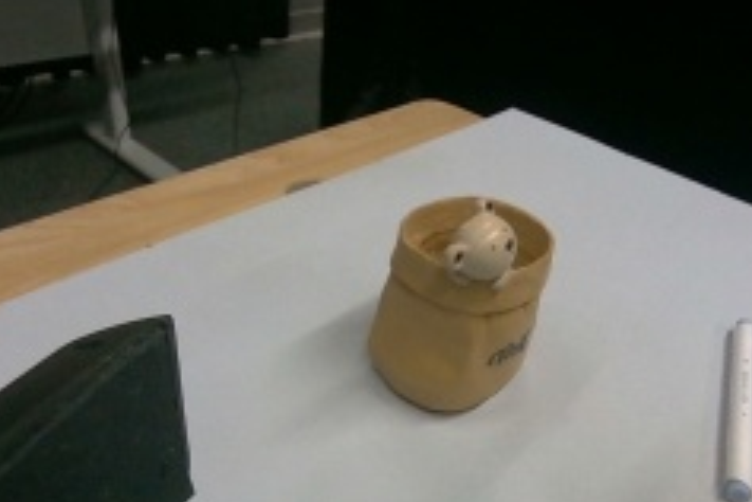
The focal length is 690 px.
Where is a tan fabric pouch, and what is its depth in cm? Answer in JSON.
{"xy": [458, 309], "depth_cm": 29.8}
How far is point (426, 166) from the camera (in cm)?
54.7
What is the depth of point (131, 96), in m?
2.036
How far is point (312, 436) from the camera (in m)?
0.309
